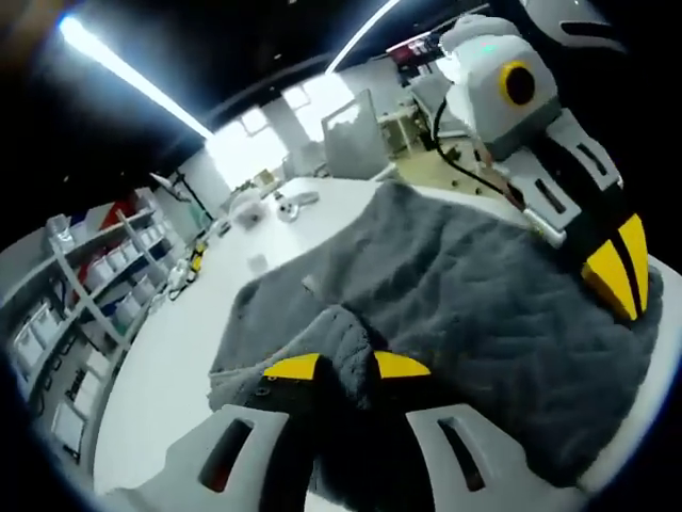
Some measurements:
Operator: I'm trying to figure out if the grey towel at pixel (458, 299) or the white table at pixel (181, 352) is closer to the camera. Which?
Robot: The grey towel
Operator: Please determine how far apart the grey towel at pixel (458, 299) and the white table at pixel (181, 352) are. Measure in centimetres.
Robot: 45 centimetres
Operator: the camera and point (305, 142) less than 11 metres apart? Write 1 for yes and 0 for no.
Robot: 1
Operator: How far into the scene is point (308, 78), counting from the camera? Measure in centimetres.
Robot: 466 centimetres
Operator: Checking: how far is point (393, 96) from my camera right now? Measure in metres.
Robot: 5.55 metres
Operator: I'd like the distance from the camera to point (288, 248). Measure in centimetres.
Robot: 44 centimetres
